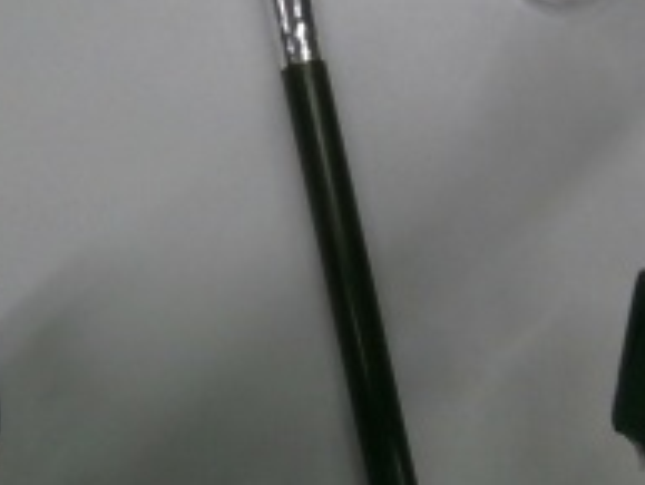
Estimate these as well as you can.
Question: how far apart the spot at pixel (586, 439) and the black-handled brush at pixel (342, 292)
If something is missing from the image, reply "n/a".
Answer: ~0.046 m

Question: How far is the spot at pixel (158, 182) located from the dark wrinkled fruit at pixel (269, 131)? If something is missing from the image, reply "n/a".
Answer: n/a

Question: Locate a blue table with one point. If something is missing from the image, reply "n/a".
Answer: n/a

